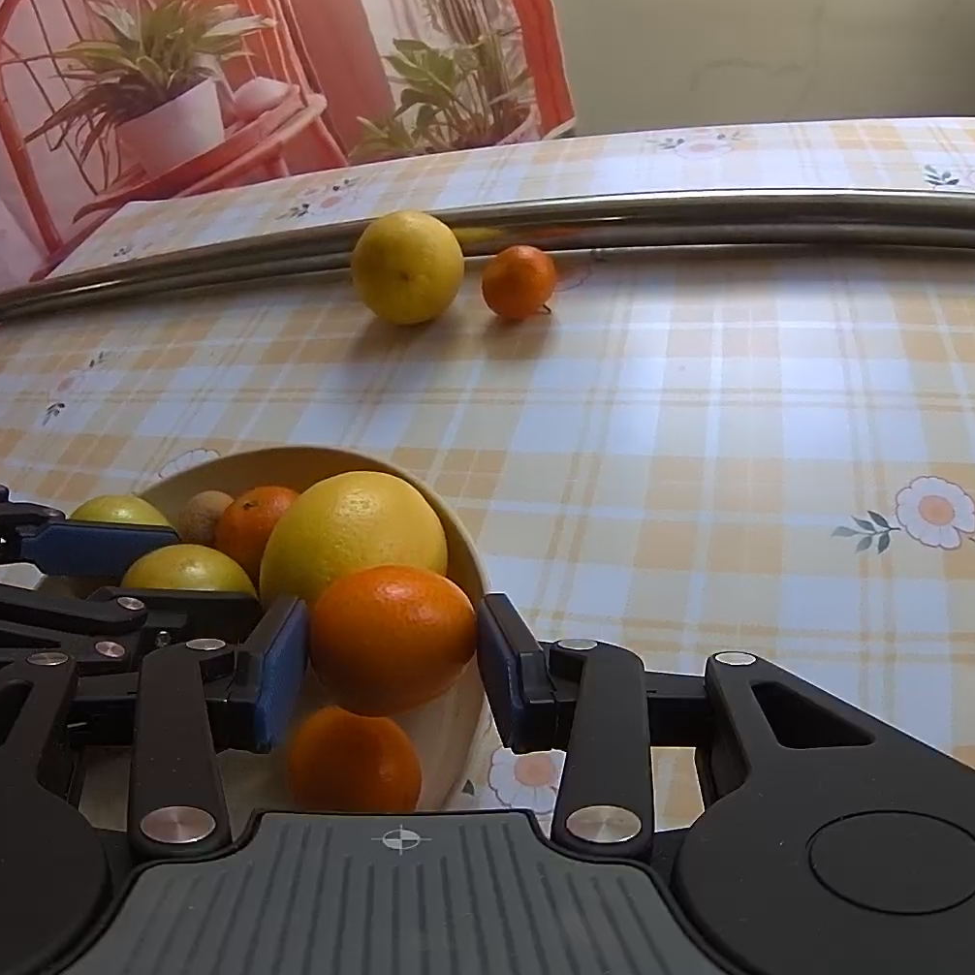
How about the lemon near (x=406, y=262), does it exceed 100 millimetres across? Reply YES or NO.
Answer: NO
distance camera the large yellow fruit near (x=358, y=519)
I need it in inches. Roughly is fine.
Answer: It's about 8 inches away.
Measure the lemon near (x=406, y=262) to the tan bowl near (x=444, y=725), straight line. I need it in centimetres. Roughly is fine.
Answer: Somewhere around 21 centimetres.
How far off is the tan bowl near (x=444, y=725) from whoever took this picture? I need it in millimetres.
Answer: I'd estimate 186 millimetres.
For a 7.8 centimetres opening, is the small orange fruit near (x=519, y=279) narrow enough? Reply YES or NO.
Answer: YES
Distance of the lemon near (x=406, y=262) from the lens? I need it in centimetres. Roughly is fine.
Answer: It's about 33 centimetres away.
